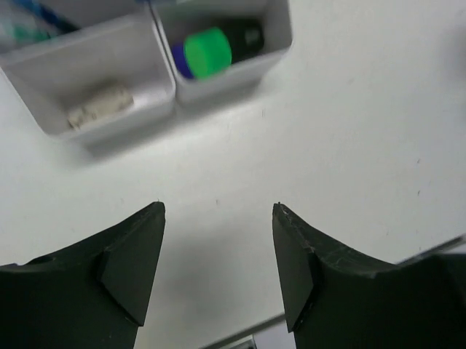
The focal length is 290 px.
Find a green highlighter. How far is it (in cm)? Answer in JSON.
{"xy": [209, 51], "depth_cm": 18.0}
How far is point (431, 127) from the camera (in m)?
0.320
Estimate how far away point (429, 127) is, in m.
0.319
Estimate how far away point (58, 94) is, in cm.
23.2
